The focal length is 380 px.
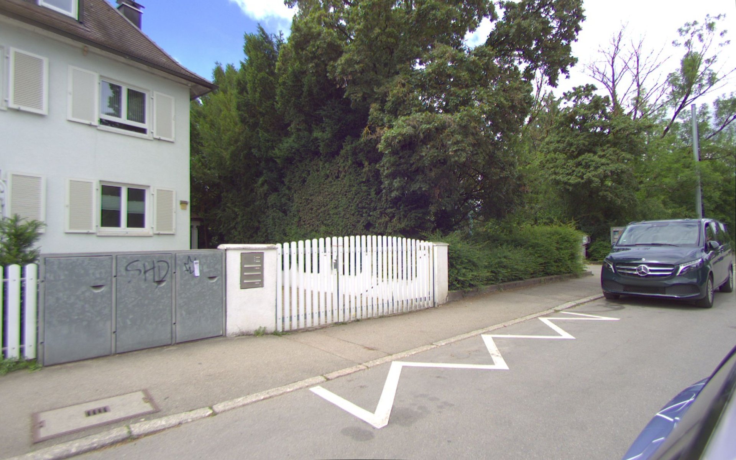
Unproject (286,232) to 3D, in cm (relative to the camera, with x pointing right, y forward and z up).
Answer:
(-289, 1440, -26)

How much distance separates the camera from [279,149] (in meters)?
13.5

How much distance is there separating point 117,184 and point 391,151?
26.3 feet

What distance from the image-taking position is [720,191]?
2347cm

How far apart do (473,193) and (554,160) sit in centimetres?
1165

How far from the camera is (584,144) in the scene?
19.7 metres

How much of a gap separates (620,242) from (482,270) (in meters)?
3.37

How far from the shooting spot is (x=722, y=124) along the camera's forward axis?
25.8 meters

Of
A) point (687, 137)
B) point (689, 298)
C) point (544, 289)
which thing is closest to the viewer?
point (689, 298)

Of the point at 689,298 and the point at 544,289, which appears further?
the point at 544,289

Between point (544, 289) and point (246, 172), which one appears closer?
point (544, 289)

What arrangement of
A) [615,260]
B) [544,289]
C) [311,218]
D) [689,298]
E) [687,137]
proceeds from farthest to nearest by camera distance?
[687,137] → [311,218] → [544,289] → [615,260] → [689,298]

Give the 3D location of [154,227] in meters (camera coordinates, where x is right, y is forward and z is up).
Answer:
(-6.46, 11.80, -0.05)

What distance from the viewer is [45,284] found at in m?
4.23

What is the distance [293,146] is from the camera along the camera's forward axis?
12.6 meters

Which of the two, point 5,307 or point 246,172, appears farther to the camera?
point 246,172

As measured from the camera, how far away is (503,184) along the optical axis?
388 inches

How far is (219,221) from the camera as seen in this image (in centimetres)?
1850

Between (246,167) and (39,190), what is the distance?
26.6 feet

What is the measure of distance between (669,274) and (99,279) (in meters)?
9.93

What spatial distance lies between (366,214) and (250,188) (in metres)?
8.41

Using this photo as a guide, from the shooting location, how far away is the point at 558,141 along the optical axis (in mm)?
20843

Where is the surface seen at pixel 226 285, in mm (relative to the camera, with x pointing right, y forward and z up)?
(-1988, 5527, -840)
